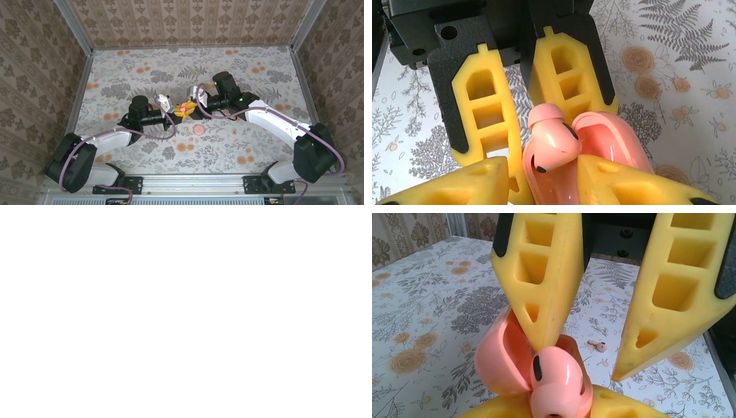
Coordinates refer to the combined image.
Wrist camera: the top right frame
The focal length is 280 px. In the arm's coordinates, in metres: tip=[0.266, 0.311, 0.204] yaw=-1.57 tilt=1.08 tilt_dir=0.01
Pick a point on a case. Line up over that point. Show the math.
Case: pixel (615, 137)
Spot straight below the gripper: (543, 169)
Offset right in the image ≈ 0.025 m
Offset up in the image ≈ 0.010 m
Image right, in the arm's axes = (cos(yaw), sin(yaw)) = (cos(-1.57), sin(-1.57)) = (0.001, -1.000)
Image up, in the arm's axes = (-sin(yaw), cos(yaw)) = (1.000, 0.001)
Move = offset right × image right + offset up × image up = 0.025 × (0.001, -1.000) + 0.010 × (1.000, 0.001) = (0.010, -0.025) m
New position = tip + move = (0.266, 0.311) + (0.010, -0.025) = (0.276, 0.286) m
Distance to move = √(0.010² + (-0.025)²) = 0.027 m
Lined up to begin with (within 0.02 m)? 0.027 ≥ 0.02, so no
